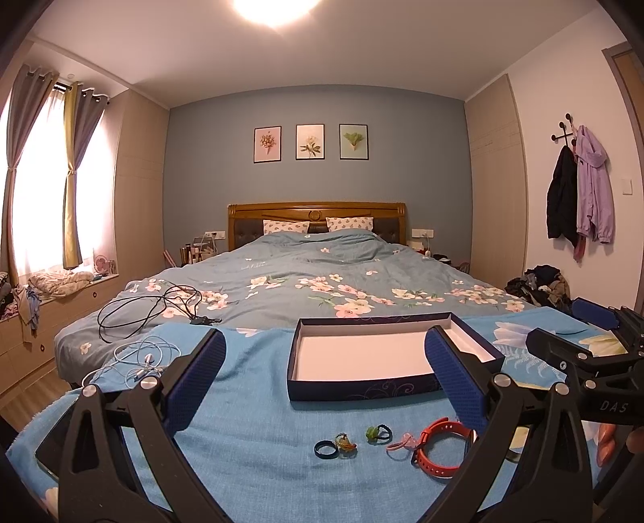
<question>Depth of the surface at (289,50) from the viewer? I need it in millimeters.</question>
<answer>Approx. 1559 millimeters</answer>
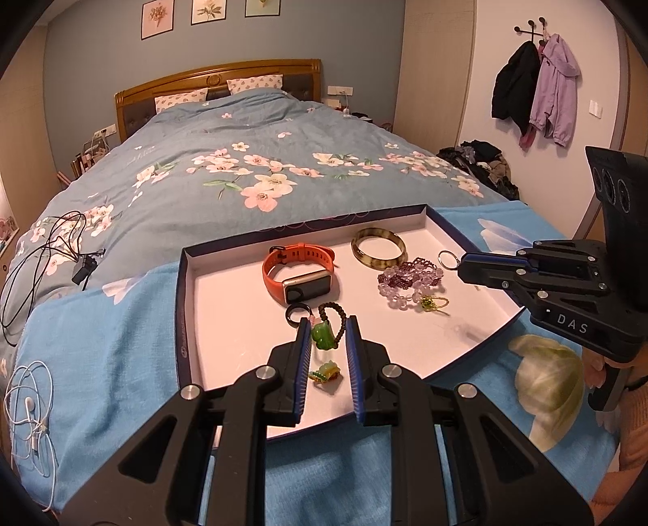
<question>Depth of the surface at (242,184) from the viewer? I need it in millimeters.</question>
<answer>Approx. 482 millimeters</answer>
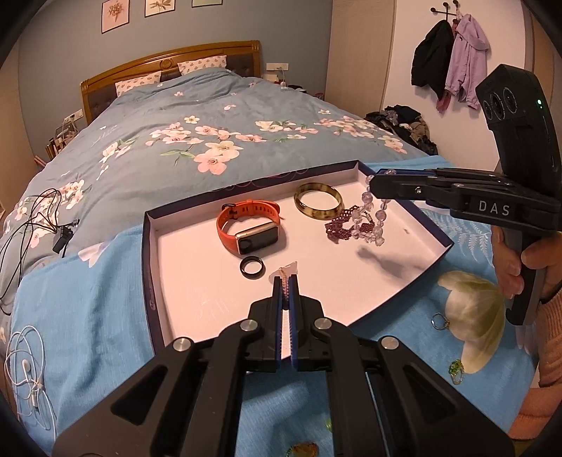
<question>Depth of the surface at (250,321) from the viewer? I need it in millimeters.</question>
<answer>Approx. 80 millimeters</answer>
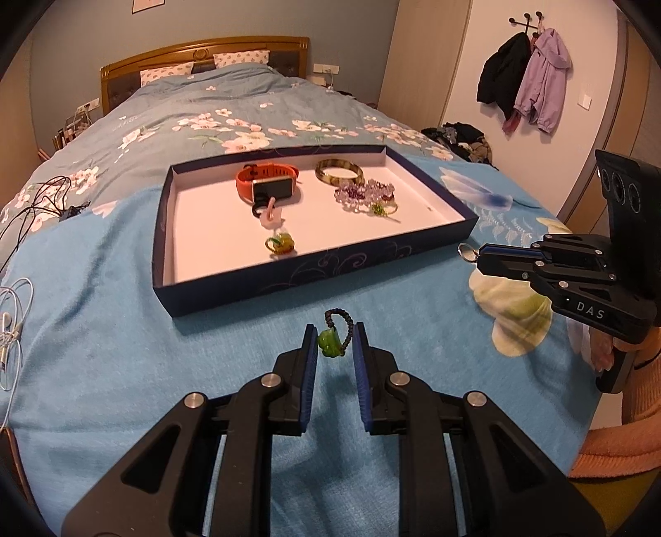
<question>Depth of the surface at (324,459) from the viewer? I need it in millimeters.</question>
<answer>Approx. 105 millimeters</answer>
